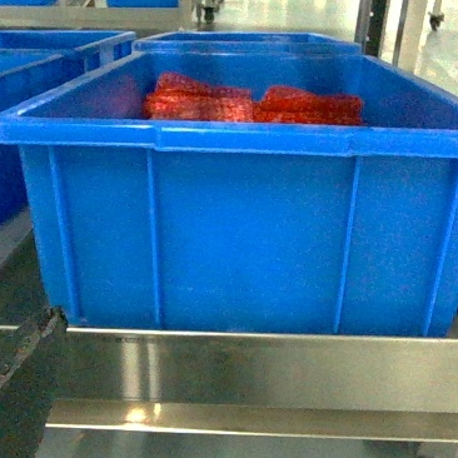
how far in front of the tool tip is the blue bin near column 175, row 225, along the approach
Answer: approximately 21.7 centimetres
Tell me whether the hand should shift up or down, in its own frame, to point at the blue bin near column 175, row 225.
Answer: down
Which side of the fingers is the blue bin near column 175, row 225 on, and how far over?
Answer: left 4.2 centimetres
